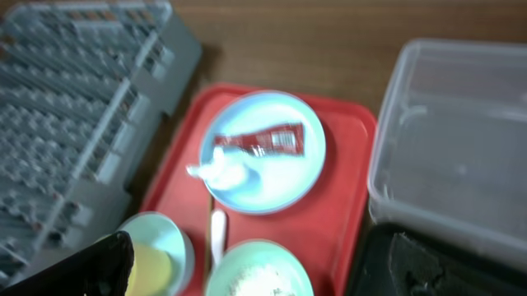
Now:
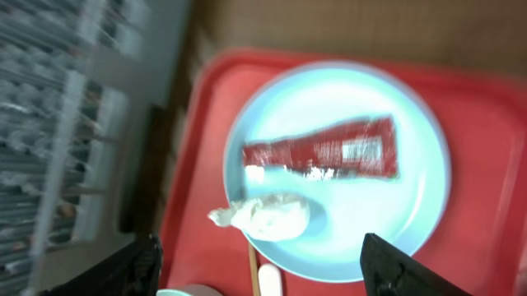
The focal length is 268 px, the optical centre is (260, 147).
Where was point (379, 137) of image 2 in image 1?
[293, 132]
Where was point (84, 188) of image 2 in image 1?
[111, 148]
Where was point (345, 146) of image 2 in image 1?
[273, 136]
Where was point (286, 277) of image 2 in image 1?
[230, 219]
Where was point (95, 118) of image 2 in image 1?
[128, 107]
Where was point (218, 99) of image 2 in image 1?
[205, 112]
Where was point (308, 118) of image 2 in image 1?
[256, 122]
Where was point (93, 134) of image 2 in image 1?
[125, 116]
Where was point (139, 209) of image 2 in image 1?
[138, 179]
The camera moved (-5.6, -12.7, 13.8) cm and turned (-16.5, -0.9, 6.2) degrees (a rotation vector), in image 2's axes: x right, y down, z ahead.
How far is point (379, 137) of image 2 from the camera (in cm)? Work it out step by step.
In image 1: (293, 132)
Lens distortion: small
With the camera's turn undone = (293, 132) rotated by (16.5, 0.9, -6.2) degrees = (293, 47)
Parallax in y = 47 - 137 = -90 px
Pixels from centre = 47 - 147 = -100 px
Depth = (focal length · move down - pixels from centre · move ahead) / parallax = (268 · (-12.7) - (-100) · 13.8) / (-90) = (-3403.6 - (-1380)) / (-90) = -2023.6 / (-90) = 22.5 cm
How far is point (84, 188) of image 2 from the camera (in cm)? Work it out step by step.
In image 1: (111, 148)
Lens distortion: small
With the camera's turn undone = (111, 148) rotated by (16.5, 0.9, -6.2) degrees = (109, 86)
Parallax in y = 86 - 188 = -102 px
Pixels from centre = 86 - 147 = -61 px
Depth = (focal length · move down - pixels from centre · move ahead) / parallax = (268 · (-12.7) - (-61) · 13.8) / (-102) = (-3403.6 - (-841.8)) / (-102) = -2561.8 / (-102) = 25.1 cm
